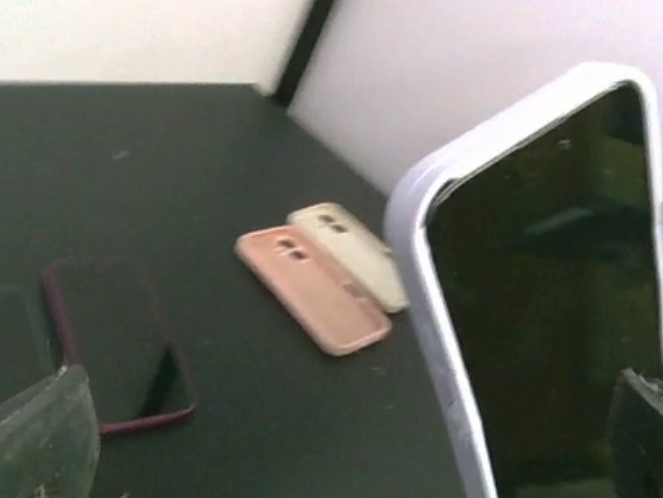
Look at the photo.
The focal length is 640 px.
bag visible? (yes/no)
no
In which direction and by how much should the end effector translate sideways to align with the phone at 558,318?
right 5.2 centimetres
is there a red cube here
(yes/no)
no
